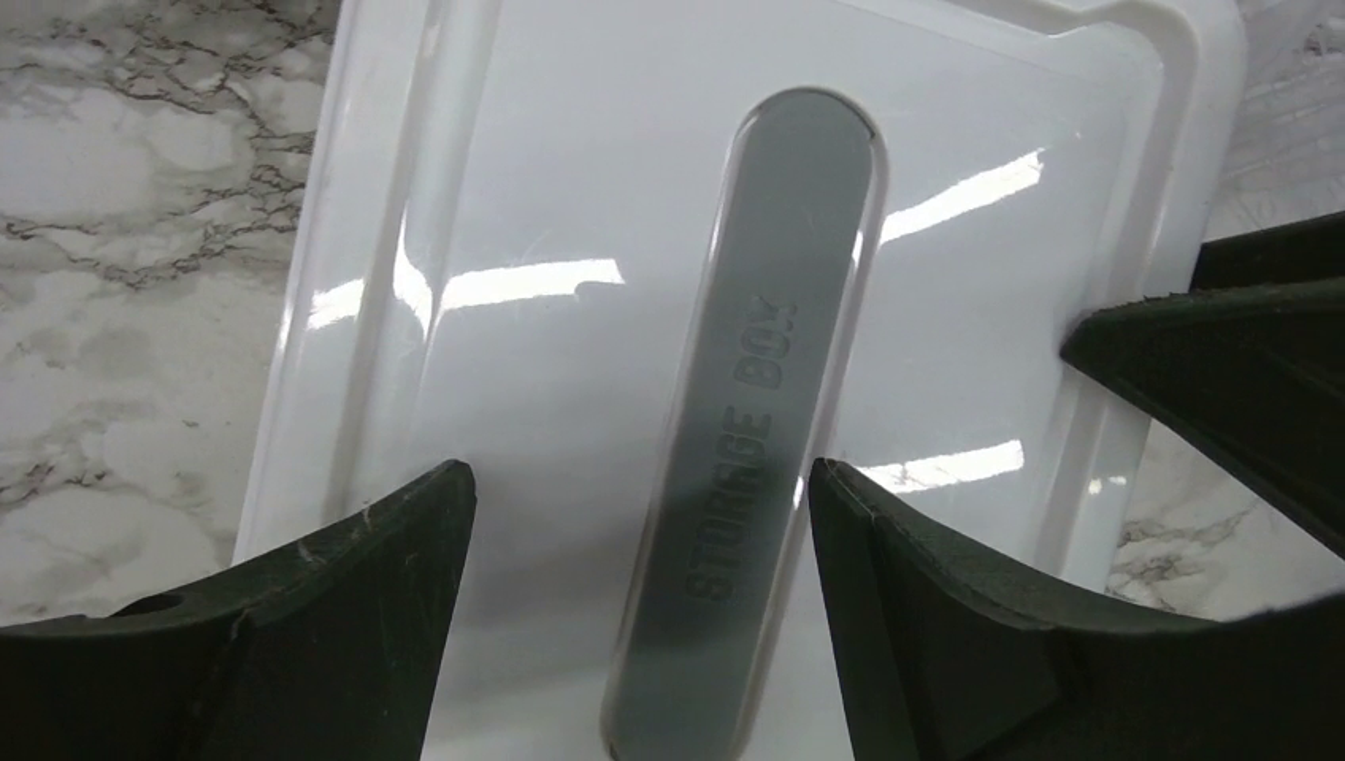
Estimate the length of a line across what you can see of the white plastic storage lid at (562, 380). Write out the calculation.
Real size ≈ 19.2 cm
Endpoints: (272, 380), (1084, 380)
Size in pixels = 1084 - 272 = 812 px
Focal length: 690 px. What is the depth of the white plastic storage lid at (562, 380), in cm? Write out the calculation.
Distance from the camera = focal length * real size / size in pixels = 690 * 19.2 / 812 = 16.3 cm
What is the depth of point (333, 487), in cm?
14.8
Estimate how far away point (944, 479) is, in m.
0.17
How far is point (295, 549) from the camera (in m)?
0.09
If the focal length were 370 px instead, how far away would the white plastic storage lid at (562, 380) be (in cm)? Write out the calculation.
Distance from the camera = focal length * real size / size in pixels = 370 * 19.2 / 812 = 8.7 cm
